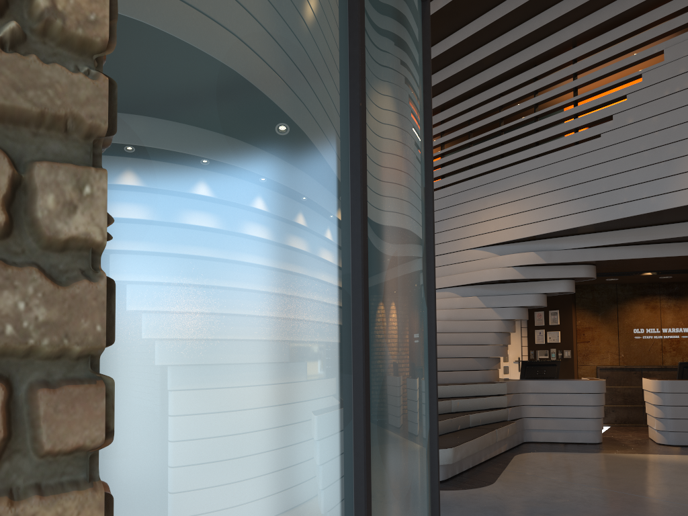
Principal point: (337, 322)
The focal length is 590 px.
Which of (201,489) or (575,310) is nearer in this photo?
(201,489)

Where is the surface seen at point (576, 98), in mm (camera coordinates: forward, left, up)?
(7467, -3013, 2819)

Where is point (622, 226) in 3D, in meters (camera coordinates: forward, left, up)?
(7.43, -3.58, 1.20)

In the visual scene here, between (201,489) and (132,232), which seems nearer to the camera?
(132,232)

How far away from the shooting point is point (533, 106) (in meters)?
8.12

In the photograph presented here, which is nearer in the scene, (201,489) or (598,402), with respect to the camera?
(201,489)

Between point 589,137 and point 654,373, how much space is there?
5064 millimetres

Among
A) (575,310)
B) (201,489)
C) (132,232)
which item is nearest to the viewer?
(132,232)

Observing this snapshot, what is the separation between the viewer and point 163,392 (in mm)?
830

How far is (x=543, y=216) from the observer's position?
25.6 feet

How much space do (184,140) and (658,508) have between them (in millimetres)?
5381

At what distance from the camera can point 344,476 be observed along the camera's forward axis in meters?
1.11

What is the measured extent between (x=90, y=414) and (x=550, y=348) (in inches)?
447

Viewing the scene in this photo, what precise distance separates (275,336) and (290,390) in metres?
0.10

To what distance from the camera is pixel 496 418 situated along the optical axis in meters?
8.04

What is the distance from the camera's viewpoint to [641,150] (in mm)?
6743

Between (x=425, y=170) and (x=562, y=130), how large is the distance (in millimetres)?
6735

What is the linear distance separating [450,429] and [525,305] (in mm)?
2425

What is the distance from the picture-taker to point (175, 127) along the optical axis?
2.82 ft

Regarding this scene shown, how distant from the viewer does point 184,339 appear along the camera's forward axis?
0.85m

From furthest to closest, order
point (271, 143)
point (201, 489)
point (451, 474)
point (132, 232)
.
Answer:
point (451, 474) > point (271, 143) > point (201, 489) > point (132, 232)

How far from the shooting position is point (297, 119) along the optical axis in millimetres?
1041

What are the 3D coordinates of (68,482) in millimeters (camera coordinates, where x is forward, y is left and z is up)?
(484, 219, -131)
